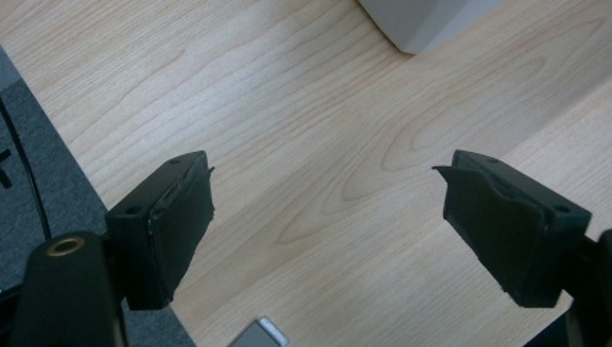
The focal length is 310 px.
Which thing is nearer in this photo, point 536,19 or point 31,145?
point 536,19

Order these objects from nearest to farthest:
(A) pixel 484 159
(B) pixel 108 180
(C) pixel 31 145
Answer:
(A) pixel 484 159 → (B) pixel 108 180 → (C) pixel 31 145

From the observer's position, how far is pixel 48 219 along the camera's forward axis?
2.802 ft

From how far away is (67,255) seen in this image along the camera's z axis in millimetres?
65

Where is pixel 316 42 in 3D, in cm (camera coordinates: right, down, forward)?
(0.7, -8.2, 19.7)

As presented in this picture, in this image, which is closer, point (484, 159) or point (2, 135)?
point (484, 159)

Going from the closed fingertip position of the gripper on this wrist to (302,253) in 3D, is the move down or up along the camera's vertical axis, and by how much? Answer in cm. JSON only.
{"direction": "down", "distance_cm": 4.0}

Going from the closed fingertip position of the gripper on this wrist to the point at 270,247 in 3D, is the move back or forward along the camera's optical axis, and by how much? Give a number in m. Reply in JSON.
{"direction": "forward", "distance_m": 0.072}

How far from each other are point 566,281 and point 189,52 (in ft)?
0.675

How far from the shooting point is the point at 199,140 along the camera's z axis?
7.45 inches

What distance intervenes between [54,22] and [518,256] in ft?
0.867

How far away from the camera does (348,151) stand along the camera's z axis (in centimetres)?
19.2

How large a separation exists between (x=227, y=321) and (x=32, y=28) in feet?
0.704

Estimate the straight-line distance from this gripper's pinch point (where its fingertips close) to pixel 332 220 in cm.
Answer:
7.7

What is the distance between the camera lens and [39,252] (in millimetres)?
65

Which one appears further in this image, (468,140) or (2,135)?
(2,135)

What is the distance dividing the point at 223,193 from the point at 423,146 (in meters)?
0.126

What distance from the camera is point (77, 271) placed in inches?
2.38

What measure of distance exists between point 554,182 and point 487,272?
7.1 cm

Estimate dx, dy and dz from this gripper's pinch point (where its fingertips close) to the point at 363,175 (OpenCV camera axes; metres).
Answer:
(0.025, -0.006, 0.077)

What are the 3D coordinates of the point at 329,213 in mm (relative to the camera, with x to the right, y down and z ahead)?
(14, 24, 188)

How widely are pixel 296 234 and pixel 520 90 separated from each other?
0.169m

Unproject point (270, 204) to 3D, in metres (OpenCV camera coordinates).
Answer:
(-0.021, 0.018, 0.187)

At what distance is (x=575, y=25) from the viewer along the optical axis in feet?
0.669

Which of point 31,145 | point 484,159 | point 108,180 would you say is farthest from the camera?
point 31,145

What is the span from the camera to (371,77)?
19.6 cm

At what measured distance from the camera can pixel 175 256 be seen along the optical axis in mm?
79
